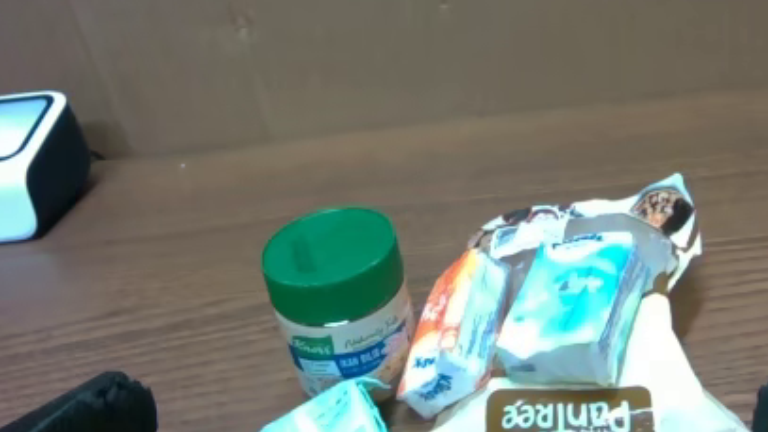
**How much do the fingers need to go left or right to get in line with the green-lidded jar? Use a full sentence.**
The TCP must translate sideways to align with the green-lidded jar, by 2.5 in left.

**Distance of the green-lidded jar from the lens? Use a full sentence.**
The image puts the green-lidded jar at a depth of 11.3 in.

